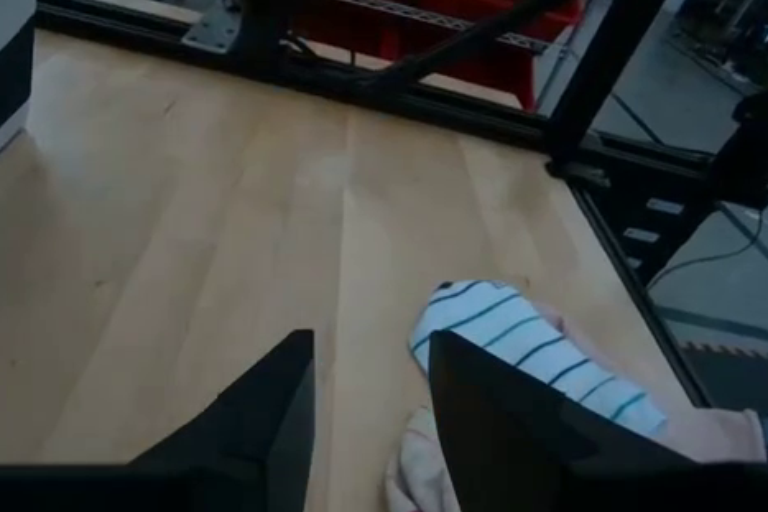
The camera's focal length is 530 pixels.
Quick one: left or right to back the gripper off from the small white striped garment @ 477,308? left
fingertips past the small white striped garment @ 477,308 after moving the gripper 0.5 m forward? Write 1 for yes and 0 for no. 1
